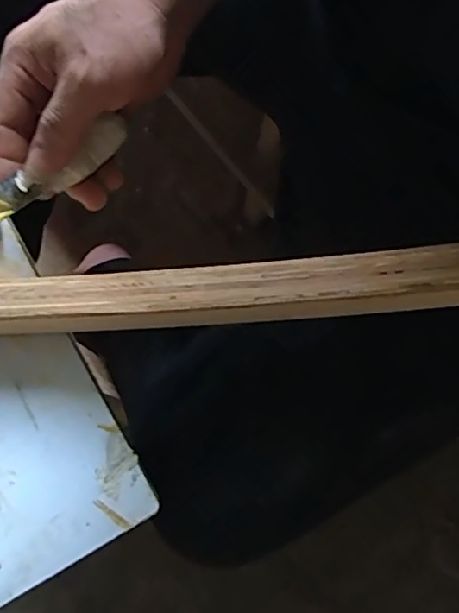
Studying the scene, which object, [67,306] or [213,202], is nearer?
[67,306]

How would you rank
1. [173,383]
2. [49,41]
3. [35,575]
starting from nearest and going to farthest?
1. [49,41]
2. [35,575]
3. [173,383]

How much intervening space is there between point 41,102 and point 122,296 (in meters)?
0.11

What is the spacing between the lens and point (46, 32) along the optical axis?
29.6 cm

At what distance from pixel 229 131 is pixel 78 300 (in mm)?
622

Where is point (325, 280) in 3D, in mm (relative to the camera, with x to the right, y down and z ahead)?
(52, -14, 307)

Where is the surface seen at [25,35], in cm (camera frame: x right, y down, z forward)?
(-10.7, -14.2, 30.2)

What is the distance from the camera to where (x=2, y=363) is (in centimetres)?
35.7

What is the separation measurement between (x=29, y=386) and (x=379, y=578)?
96.3cm

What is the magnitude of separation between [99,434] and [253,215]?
83.8 cm

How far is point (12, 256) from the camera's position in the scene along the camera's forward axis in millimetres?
370

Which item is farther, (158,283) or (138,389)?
(138,389)

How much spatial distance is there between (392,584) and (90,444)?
3.088 feet

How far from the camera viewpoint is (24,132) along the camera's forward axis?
315 mm

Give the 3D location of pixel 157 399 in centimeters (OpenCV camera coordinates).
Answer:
(-5.6, 7.2, 44.1)

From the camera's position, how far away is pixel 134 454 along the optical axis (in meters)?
0.35

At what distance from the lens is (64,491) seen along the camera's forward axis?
0.34 meters

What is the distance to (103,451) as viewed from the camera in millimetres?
349

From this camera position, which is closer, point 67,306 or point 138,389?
point 67,306

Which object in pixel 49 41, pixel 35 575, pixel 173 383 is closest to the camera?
pixel 49 41

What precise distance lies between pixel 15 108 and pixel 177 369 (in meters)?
0.23

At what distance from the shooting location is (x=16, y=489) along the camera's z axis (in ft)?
1.12

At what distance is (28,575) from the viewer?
0.33 meters
